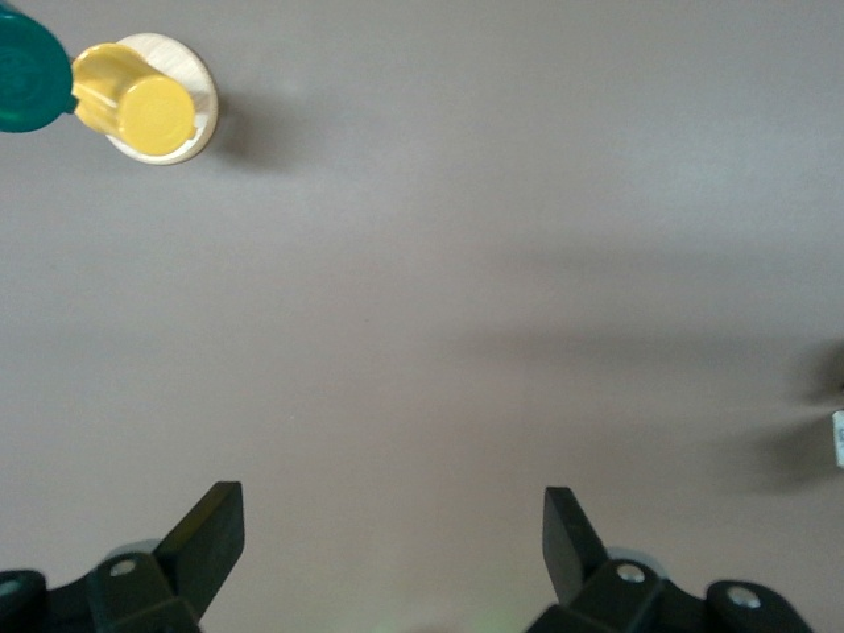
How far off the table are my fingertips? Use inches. The drop is 17.1 inches.
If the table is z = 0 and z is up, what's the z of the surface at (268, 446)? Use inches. Its height is 0.0 inches.
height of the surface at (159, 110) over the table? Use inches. It's 5.7 inches up.
